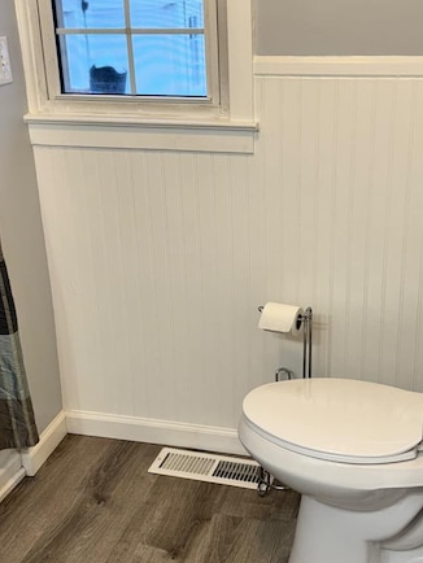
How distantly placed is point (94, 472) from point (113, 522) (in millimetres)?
254

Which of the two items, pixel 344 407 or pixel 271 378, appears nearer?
pixel 344 407

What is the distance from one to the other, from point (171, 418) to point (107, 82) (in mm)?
1063

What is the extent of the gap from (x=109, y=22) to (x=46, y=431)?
1272 mm

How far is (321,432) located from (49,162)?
1.15 m

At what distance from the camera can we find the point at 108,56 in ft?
7.27

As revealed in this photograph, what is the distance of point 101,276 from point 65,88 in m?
0.57

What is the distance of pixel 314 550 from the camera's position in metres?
1.89

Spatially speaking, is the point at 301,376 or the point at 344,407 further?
the point at 301,376

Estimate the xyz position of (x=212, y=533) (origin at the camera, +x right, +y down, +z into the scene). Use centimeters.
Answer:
(0, 69, 214)

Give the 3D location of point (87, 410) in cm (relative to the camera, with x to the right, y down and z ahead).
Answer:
(-41, 43, 260)

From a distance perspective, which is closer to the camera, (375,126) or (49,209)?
(375,126)

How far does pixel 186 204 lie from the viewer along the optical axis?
2220mm

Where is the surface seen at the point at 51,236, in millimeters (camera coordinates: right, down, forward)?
(-489, -138, 2389)

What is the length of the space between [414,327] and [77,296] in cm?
104

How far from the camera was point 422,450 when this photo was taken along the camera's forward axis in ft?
5.67

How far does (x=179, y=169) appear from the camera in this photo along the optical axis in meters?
2.19

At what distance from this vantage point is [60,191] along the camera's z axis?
2.33 meters

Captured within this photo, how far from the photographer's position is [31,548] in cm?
212

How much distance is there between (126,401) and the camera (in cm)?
254

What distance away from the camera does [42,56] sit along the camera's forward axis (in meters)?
2.24
